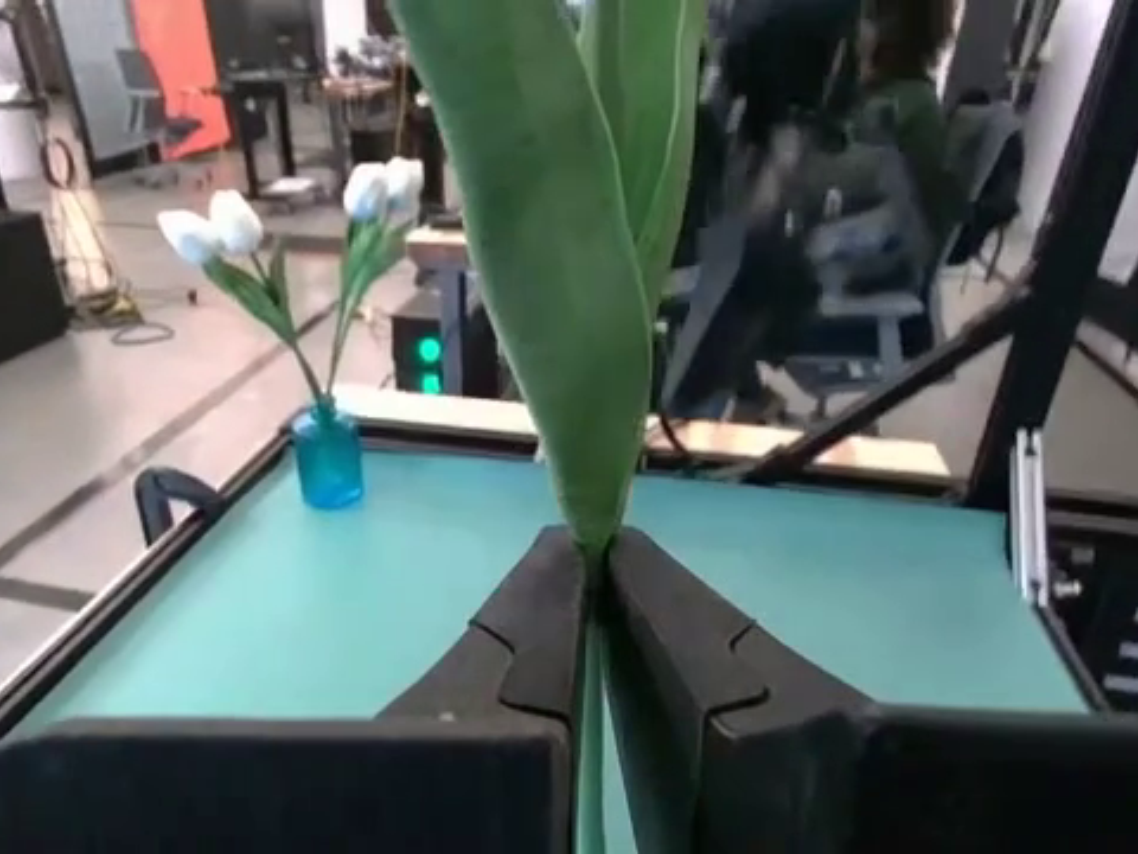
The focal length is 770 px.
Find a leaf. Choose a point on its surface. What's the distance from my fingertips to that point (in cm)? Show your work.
Where the fingertips would meet: pixel (595, 567), depth: about 11.0 cm
Leaf: pixel (501, 69), depth: about 8.9 cm
Ahead = object depth - fingertip depth = 8.9 - 11.0 = -2.1 cm
Right of the fingertips: about -1.3 cm
Down from the fingertips: about -6.1 cm
Total distance = sqrt(ahead^2 + right^2 + down^2) = sqrt((-2.1)^2 + (-1.3)^2 + (-6.1)^2) = 6.6 cm
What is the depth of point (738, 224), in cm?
28.4
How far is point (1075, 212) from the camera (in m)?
0.59
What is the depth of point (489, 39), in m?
0.09
